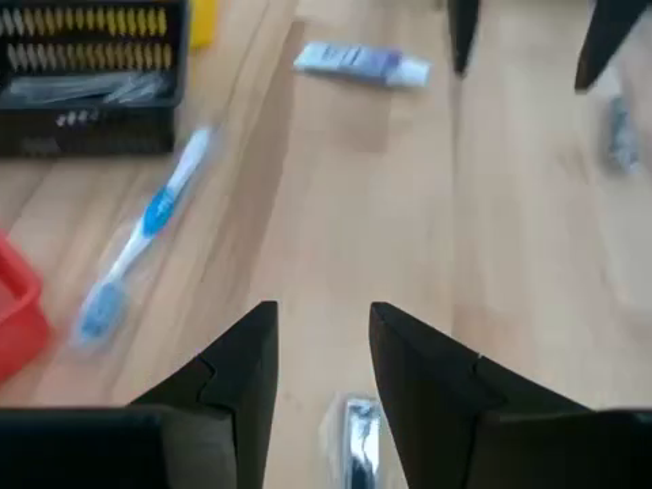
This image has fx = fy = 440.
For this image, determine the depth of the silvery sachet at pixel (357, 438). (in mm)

The camera is 191 mm from the silvery sachet at pixel (357, 438).

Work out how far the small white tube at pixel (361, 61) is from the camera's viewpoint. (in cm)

I'd say 33 cm.

